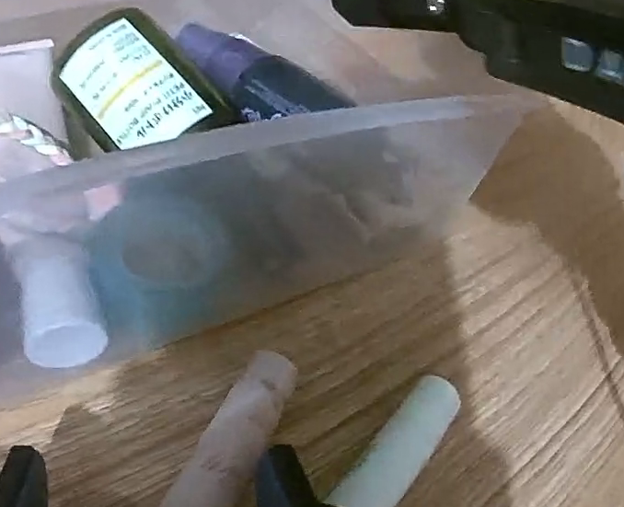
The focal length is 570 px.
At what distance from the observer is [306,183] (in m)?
0.13

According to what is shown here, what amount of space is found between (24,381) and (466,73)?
170 mm

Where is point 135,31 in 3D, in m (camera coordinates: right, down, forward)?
(-0.049, -0.069, 0.157)

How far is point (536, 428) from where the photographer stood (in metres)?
0.18

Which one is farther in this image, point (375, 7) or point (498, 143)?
point (498, 143)

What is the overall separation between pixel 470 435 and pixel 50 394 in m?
0.13

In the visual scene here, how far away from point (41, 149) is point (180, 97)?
0.156 feet

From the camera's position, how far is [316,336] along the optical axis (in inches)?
6.85

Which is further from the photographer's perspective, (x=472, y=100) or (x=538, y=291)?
(x=538, y=291)

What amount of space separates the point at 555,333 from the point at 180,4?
21.7 cm

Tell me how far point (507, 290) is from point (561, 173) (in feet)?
0.41

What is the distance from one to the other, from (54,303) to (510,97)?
139mm

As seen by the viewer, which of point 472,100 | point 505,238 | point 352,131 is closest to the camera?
point 352,131

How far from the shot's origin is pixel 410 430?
5.70 inches

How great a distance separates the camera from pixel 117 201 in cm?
9.3

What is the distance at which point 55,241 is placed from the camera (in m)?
0.09

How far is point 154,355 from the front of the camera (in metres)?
0.15

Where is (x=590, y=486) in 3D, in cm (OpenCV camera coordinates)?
(10.3, 7.5, 17.1)

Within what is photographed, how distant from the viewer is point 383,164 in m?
0.14

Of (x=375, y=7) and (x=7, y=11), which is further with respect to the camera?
(x=7, y=11)

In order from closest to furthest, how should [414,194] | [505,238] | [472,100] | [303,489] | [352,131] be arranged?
[303,489]
[352,131]
[472,100]
[414,194]
[505,238]

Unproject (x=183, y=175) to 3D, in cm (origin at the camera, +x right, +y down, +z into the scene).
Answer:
(-2.2, -1.4, 9.8)

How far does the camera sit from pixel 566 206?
0.28 m
